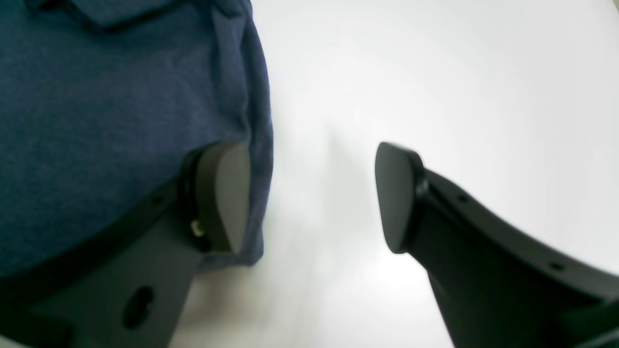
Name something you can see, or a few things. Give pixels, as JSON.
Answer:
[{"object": "white table", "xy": [435, 72]}]

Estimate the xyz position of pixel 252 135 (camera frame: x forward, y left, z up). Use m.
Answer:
(0.168, 0.037, 0.025)

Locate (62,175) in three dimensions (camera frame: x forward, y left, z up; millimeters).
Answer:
(122, 115, -1)

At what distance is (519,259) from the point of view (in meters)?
0.052

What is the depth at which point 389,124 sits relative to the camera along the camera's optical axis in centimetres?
22.1

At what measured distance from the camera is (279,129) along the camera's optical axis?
19.4cm

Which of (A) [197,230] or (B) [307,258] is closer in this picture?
(A) [197,230]

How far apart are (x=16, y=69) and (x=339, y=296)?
0.225 metres

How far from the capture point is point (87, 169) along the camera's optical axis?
12.5 cm

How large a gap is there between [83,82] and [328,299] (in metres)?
0.191

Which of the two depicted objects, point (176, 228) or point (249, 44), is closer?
point (176, 228)

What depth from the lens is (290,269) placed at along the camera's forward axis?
6.85 inches

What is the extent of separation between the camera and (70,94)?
0.136 metres

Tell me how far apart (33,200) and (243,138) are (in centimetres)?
10.1

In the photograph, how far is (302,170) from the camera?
191 millimetres

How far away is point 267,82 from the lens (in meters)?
0.178

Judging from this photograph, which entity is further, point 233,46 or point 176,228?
point 233,46

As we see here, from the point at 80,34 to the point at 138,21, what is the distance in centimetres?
3.5
